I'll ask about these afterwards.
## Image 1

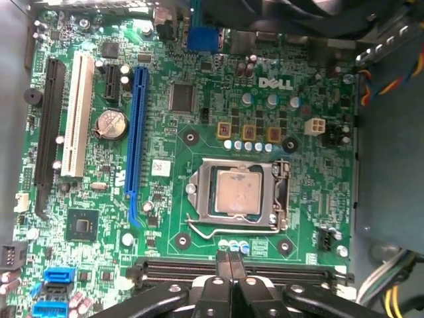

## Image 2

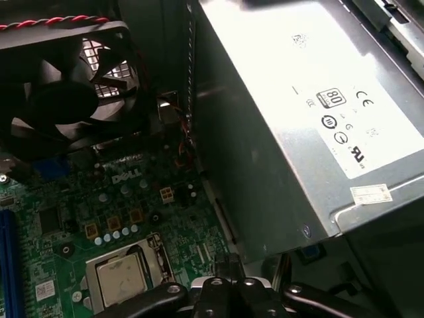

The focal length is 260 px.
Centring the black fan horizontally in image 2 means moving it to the right.
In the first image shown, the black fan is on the right.
